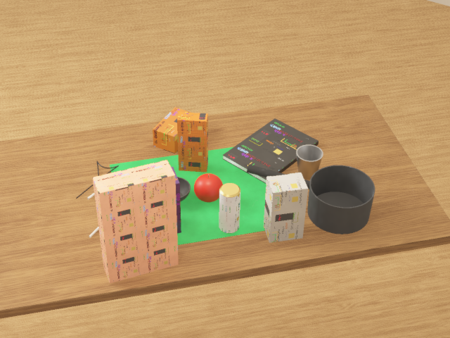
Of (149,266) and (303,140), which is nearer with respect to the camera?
(149,266)

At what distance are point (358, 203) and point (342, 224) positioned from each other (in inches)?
5.27

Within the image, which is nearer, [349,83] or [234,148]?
[234,148]

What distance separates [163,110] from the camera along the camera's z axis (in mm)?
3705

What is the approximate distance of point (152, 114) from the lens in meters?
3.682

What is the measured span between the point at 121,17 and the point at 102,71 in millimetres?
555

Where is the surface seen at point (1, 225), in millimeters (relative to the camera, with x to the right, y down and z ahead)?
(-582, 148, 2024)

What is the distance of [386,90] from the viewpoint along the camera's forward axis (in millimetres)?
3865

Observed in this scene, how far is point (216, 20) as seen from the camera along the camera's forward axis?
437.5 cm

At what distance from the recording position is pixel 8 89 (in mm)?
3822

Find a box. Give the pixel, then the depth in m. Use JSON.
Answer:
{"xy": [193, 141], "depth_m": 2.132}

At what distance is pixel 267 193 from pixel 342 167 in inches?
10.36

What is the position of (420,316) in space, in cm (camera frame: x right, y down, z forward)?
(69.9, 52.6, 277.1)

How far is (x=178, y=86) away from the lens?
12.688 feet

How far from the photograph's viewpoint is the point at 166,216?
71.25 inches

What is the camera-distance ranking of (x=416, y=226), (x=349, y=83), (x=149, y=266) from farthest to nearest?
1. (x=349, y=83)
2. (x=416, y=226)
3. (x=149, y=266)

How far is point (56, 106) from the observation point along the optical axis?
3.719 metres

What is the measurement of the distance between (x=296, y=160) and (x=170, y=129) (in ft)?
1.229
